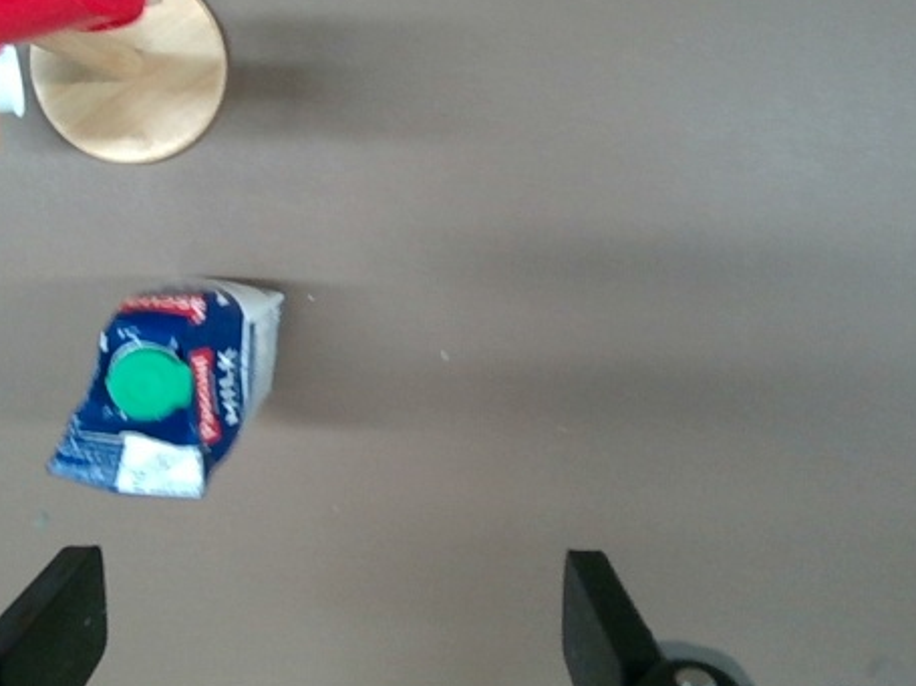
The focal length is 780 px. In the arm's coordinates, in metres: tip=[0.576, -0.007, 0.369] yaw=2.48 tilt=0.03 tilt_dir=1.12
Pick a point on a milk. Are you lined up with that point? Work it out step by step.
Milk: pixel (166, 391)
Where the gripper would land: (365, 332)
Error right in the picture ~ -0.083 m
Error up in the picture ~ 0.005 m, after correcting for the viewing angle (in raw pixels, the point is below the landing spot)
Picture right, in the arm's axes = (cos(yaw), sin(yaw)) = (cos(2.48), sin(2.48)) = (-0.789, 0.614)
Picture up, in the arm's axes = (-sin(yaw), cos(yaw)) = (-0.614, -0.789)
Move = error right * picture right + error up * picture up = -0.083 * (-0.789, 0.614) + 0.005 * (-0.614, -0.789) = (0.062, -0.055) m
Target = tip + move = (0.576, -0.007) + (0.062, -0.055) = (0.638, -0.062) m
Length of the move = sqrt(0.062**2 + (-0.055)**2) = 0.083 m
Lined up (within 0.02 m)? 0.083 >= 0.02, so no
